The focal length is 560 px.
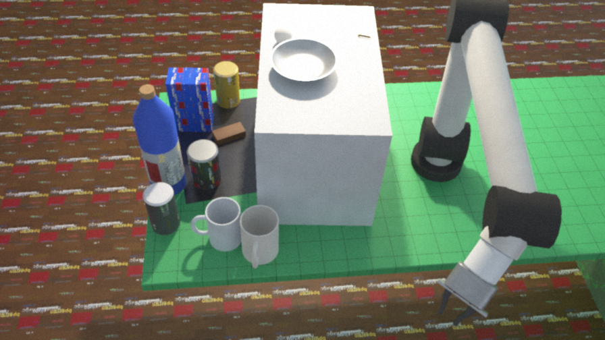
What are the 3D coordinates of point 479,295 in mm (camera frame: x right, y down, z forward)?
(321, 228, 1026)

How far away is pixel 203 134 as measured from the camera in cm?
152.4

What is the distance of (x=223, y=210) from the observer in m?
1.29

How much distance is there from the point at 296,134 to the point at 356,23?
397 mm

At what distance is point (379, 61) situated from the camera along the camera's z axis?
1261 mm

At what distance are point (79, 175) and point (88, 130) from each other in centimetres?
27.2

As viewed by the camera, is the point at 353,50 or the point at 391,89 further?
the point at 391,89

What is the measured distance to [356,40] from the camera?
1308 millimetres

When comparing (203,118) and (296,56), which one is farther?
(203,118)

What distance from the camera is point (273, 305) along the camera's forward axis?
2.10m

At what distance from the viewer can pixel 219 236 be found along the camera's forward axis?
4.083 ft

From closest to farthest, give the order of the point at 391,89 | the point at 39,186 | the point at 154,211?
the point at 154,211, the point at 391,89, the point at 39,186

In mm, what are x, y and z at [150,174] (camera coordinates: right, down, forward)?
(-358, 10, 1330)

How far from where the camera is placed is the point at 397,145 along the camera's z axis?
1.52 m

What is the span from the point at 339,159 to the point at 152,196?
0.42 metres

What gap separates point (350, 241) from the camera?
1.32 metres

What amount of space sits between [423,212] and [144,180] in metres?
1.46

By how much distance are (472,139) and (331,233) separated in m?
0.51

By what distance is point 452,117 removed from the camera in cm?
133.1

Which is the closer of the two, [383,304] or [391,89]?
[391,89]

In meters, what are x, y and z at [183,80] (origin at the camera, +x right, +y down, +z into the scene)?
(-0.296, -0.223, 1.408)

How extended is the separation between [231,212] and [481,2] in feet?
2.32

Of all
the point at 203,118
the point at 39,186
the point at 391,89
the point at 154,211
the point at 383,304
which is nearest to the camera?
the point at 154,211
